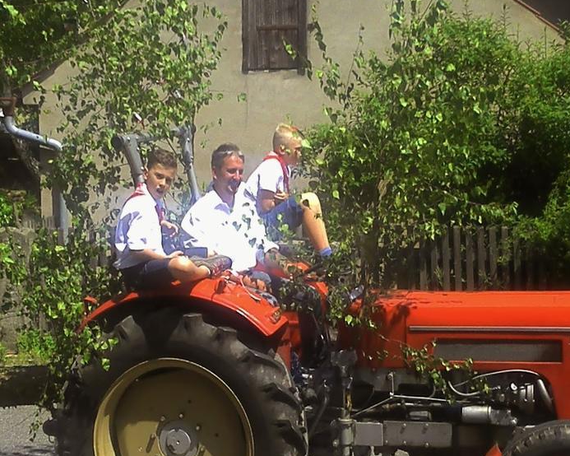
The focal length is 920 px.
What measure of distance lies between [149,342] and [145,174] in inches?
37.1

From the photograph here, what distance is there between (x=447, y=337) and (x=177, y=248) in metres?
1.46

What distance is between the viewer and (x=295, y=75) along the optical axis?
12.9 metres

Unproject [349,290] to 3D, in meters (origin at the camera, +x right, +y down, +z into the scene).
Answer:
(0.31, 0.30, 4.42)

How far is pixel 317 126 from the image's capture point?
647cm

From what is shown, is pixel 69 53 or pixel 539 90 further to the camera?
pixel 539 90

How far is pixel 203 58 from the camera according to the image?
502 centimetres

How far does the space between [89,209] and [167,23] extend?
1070 mm

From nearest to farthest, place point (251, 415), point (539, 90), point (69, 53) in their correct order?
point (251, 415), point (69, 53), point (539, 90)

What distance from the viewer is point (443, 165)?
4358 millimetres

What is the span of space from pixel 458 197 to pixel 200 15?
4802mm

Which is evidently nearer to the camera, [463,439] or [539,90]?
[463,439]

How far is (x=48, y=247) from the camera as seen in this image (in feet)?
15.0

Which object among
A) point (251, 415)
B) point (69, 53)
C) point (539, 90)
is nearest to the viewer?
point (251, 415)

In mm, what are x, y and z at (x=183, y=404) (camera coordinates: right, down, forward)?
(-478, 834, 4349)

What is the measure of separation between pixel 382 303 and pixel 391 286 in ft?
0.97

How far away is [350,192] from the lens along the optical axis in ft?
14.4

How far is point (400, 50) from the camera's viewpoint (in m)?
4.24

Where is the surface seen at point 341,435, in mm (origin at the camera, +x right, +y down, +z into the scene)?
(271, 991, 4395)

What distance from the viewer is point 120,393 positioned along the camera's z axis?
169 inches

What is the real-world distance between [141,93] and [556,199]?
5.32 meters

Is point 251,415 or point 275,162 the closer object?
point 251,415

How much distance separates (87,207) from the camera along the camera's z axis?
15.8 ft
